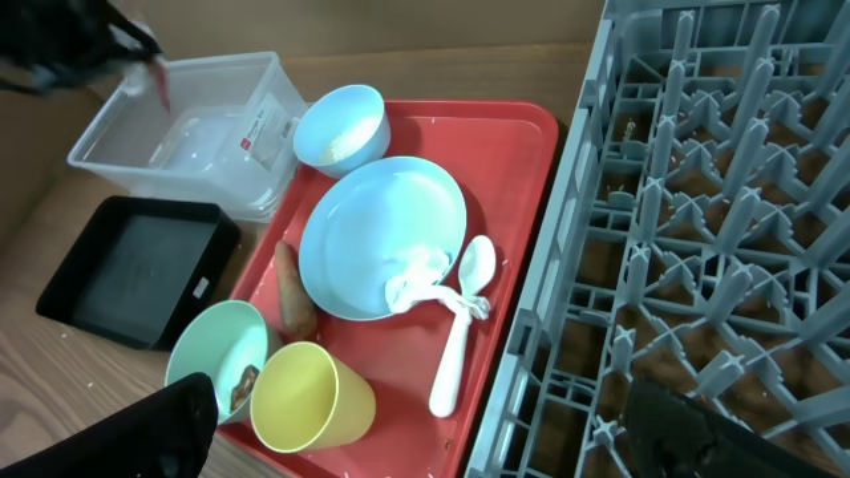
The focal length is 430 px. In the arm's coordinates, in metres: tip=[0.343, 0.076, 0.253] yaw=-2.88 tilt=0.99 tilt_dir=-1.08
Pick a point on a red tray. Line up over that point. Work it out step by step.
Red tray: pixel (488, 140)
Going straight down, the gripper lands at: (541, 456)
Offset right in the image ~ -0.017 m
Offset up in the image ~ 0.306 m
Image right, in the arm's axes = (cos(yaw), sin(yaw)) = (cos(-2.88), sin(-2.88)) = (-0.966, -0.259)
Image up, in the arm's axes = (-sin(yaw), cos(yaw)) = (0.259, -0.966)
Move = offset right * image right + offset up * image up = -0.017 * (-0.966, -0.259) + 0.306 * (0.259, -0.966) = (0.096, -0.291) m
Target = tip + move = (0.343, 0.076) + (0.096, -0.291) = (0.439, -0.215) m
Distance to move = sqrt(0.096**2 + (-0.291)**2) = 0.306 m
Lined up before the move (within 0.02 m)? 0.306 >= 0.02, so no
